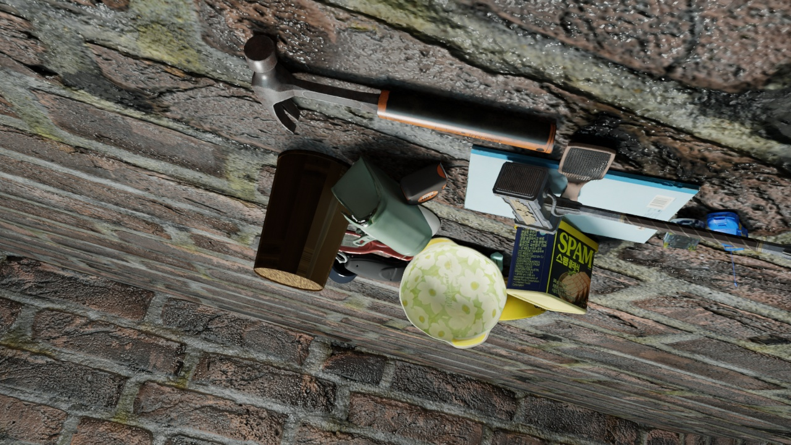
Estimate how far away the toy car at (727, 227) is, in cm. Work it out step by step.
Edges: (706, 218), (737, 283)
True size across the view: about 8.5 cm
Size in the image = sqrt((737 - 706)^2 + (283 - 218)^2) = 72 px
Focal length: about 570 px
Depth = focal length * true size / size in the image = 570 * 8.5 / 72 = 67.3 cm
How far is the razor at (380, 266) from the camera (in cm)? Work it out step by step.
Edges: (345, 263), (403, 274)
True size across the view: about 11.6 cm
Size in the image = sqrt((403 - 345)^2 + (274 - 263)^2) = 59 px
Depth = focal length * true size / size in the image = 570 * 11.6 / 59 = 112.1 cm
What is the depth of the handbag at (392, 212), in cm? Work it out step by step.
Edges: (341, 177), (424, 248)
True size across the view: about 14.4 cm
Size in the image = sqrt((424 - 341)^2 + (248 - 177)^2) = 109 px
Depth = focal length * true size / size in the image = 570 * 14.4 / 109 = 75.3 cm
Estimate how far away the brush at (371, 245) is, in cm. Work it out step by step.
Edges: (344, 236), (412, 258)
True size across the view: about 13.6 cm
Size in the image = sqrt((412 - 344)^2 + (258 - 236)^2) = 71 px
Depth = focal length * true size / size in the image = 570 * 13.6 / 71 = 109.2 cm
